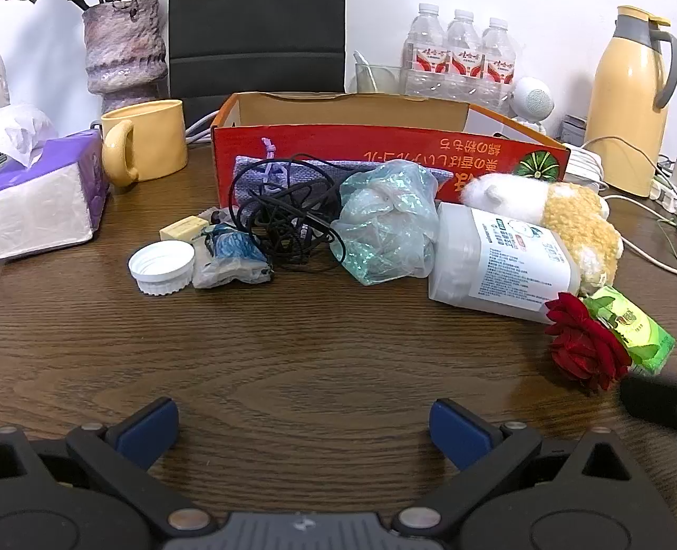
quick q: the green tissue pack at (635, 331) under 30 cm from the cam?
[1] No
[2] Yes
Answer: [2]
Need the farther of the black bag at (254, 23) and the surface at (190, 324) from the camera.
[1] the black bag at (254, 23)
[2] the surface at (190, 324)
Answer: [1]
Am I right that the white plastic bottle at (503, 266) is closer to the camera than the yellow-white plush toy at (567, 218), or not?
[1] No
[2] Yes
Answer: [2]
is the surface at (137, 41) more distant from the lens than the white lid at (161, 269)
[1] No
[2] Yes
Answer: [2]
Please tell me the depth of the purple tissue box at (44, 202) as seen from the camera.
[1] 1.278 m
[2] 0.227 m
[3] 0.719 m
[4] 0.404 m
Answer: [2]
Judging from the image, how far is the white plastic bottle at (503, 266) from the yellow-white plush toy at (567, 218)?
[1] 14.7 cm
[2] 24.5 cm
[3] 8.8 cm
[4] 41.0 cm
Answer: [3]
